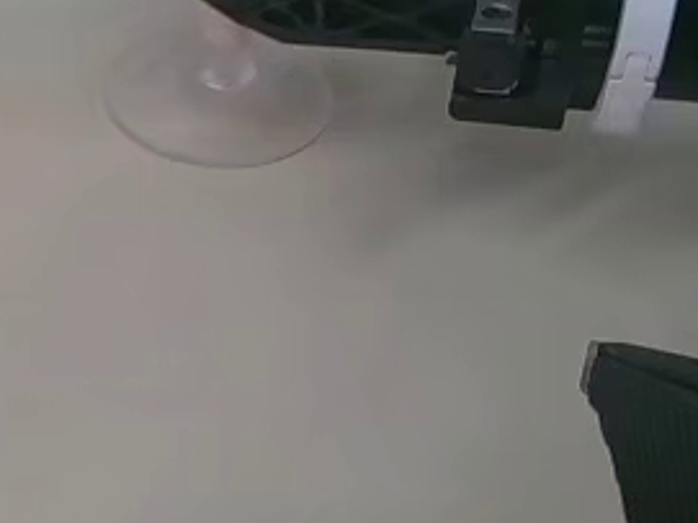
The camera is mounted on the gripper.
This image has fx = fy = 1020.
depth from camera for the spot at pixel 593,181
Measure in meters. 0.293 m, roughly.
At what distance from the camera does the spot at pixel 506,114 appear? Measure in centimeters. Somewhere near 23.8 cm.
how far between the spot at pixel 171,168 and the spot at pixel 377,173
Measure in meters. It comes to 0.056 m.
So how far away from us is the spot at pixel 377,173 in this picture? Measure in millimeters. Maybe 282 mm.
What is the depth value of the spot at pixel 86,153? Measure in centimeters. 27.1 cm from the camera.
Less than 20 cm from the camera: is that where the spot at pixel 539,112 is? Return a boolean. False
